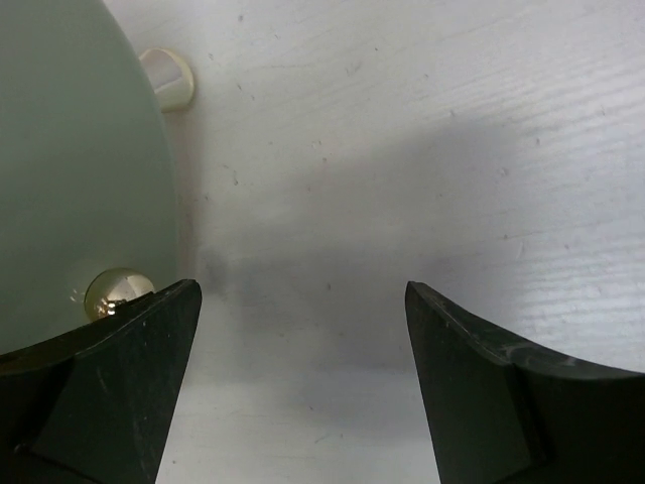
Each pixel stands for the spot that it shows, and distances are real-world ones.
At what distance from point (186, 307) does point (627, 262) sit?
15.0 cm

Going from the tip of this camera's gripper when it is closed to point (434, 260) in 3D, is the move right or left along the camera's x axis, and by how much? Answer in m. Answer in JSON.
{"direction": "right", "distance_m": 0.052}

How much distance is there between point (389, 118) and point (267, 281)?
8.8 cm

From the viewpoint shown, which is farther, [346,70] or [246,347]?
[246,347]

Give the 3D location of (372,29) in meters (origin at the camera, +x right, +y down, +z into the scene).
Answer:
(0.021, -0.080, 0.145)

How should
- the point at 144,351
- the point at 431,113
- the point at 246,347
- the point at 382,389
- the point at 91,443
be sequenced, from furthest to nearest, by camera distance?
the point at 246,347, the point at 382,389, the point at 431,113, the point at 144,351, the point at 91,443

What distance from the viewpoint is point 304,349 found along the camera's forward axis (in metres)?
0.182

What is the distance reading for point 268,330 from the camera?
18.8cm

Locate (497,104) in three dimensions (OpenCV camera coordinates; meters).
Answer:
(0.063, -0.049, 0.135)

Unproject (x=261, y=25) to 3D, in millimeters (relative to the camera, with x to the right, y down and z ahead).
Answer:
(-22, -90, 160)

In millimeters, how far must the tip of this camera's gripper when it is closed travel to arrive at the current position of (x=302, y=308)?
31

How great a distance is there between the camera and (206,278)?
0.642 feet

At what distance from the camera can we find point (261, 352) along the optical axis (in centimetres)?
19.2

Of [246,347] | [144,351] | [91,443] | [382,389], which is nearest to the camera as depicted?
[91,443]

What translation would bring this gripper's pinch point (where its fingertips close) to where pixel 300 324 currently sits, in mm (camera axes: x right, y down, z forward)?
(-1, 19, 31)

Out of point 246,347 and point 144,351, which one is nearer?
point 144,351

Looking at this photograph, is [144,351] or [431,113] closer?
[144,351]

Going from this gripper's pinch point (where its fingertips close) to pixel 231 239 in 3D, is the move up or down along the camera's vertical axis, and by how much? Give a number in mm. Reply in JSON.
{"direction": "up", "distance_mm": 20}

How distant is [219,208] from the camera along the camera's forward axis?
0.185 m

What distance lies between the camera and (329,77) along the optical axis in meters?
0.154

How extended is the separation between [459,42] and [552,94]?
0.117 ft

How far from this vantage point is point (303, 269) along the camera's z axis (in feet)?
0.573

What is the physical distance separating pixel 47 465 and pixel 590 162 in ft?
0.542

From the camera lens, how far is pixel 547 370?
0.065 metres

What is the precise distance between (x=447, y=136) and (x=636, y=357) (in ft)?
0.328

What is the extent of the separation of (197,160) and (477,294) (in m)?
0.135

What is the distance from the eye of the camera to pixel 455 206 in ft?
0.481
